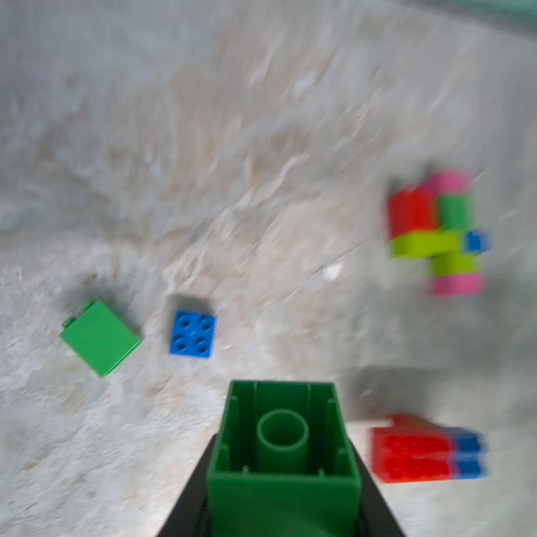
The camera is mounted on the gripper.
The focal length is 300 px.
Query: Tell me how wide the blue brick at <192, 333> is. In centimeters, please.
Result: roughly 3.2 centimeters
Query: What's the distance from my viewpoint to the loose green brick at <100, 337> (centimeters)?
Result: Looks like 20.6 centimeters.
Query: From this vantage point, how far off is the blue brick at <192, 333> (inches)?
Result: The blue brick at <192, 333> sits about 9.2 inches away.
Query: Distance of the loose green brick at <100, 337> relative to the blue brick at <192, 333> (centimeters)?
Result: 6.2 centimeters
